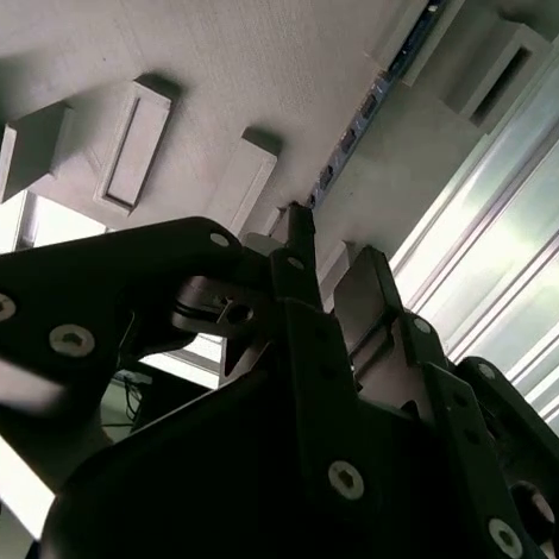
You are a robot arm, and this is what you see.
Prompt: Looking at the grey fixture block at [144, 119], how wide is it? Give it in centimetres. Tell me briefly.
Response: roughly 1.8 centimetres

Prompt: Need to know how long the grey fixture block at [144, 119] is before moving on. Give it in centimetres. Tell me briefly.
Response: Approximately 6.0 centimetres.

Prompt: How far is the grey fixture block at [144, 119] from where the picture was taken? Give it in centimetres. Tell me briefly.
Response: 19.0 centimetres from the camera.

